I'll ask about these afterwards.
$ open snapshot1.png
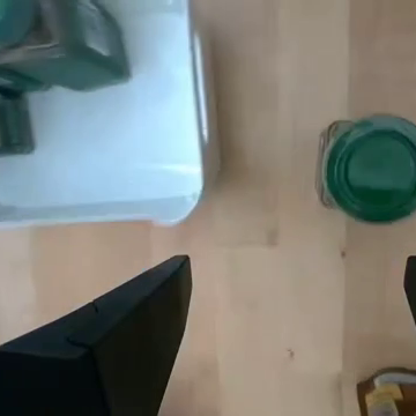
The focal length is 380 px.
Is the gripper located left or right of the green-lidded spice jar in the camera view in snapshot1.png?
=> left
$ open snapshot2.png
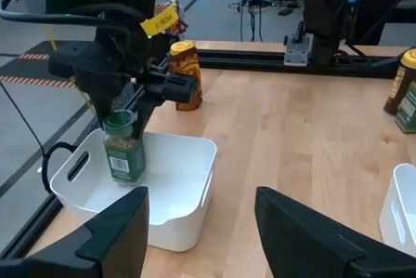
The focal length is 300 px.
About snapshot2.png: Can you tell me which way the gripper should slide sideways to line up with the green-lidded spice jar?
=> left
